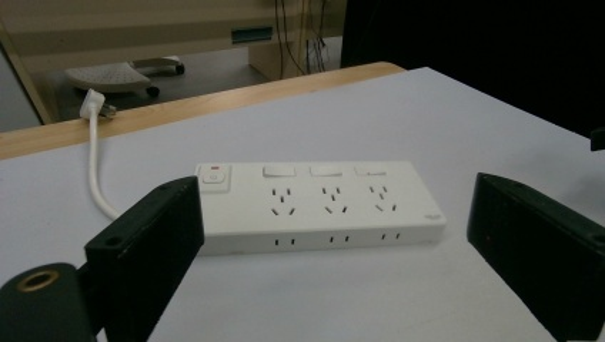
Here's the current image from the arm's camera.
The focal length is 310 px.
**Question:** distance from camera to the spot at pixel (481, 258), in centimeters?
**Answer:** 26.1 centimeters.

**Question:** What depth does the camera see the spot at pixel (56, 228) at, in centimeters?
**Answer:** 24.7 centimeters.

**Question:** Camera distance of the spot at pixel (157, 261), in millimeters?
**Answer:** 73 millimeters.

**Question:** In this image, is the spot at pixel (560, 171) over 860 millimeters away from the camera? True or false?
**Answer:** False.

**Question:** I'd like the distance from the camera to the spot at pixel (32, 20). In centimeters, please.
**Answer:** 103.3 centimeters.

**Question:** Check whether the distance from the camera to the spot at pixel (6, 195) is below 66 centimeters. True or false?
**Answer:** True.

